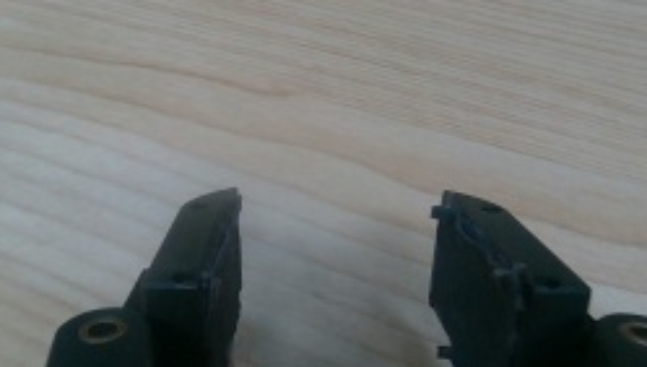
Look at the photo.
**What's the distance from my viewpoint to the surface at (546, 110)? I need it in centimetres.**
16 cm.

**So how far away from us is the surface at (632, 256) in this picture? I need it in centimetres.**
Depth: 13 cm.

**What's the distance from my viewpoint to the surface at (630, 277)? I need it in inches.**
Looks like 5 in.

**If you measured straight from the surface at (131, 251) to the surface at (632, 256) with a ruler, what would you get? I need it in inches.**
About 4 in.

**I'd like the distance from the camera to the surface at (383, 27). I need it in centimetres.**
17 cm from the camera.

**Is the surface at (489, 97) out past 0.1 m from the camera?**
Yes.

